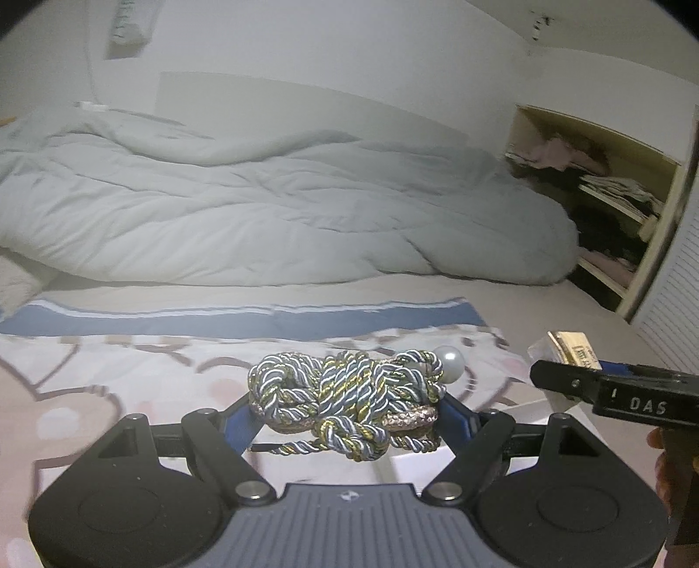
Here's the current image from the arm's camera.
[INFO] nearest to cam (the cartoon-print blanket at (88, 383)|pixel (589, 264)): the cartoon-print blanket at (88, 383)
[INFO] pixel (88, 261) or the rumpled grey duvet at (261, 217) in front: pixel (88, 261)
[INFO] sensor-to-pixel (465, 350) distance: 51.4 centimeters
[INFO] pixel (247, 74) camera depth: 76.3 centimeters
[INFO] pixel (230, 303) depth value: 51.2 centimeters
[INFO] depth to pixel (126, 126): 55.7 centimeters
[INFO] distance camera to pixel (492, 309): 69.1 centimeters
